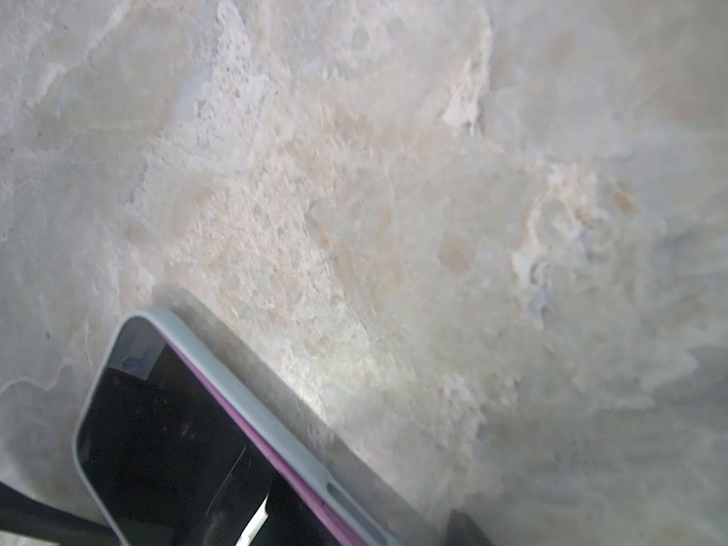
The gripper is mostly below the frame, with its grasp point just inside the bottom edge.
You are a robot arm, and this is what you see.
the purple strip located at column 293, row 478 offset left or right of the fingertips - left: 11 mm
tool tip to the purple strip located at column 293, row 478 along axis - 14 mm
